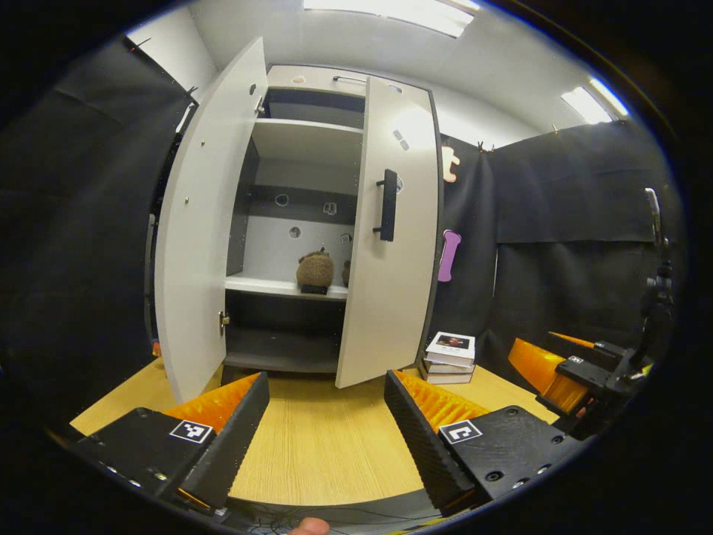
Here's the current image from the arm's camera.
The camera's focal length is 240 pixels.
What distance is the bench at (315,446) from the camera at in centimeters? Just the number. 33.3
What distance is pixel (498,339) from the camera at in centimeters? Just the number. 107.3
What distance is pixel (410,264) from the camera at in centimeters? Just the number. 50.5
What distance is pixel (148,386) from the camera at in centimeters? Just the number. 33.8
What distance is pixel (471,191) from the camera at in centimeters? Just the number. 112.4
What distance is pixel (390,416) from the camera at in centimeters? Just the number. 46.6
Report the point-to-point distance between the bench at (315,446) and pixel (410,264). Measure in centimeters. Just the number. 47.7
Find the depth of pixel (225,115). Measure in centimeters. Just the number. 26.9
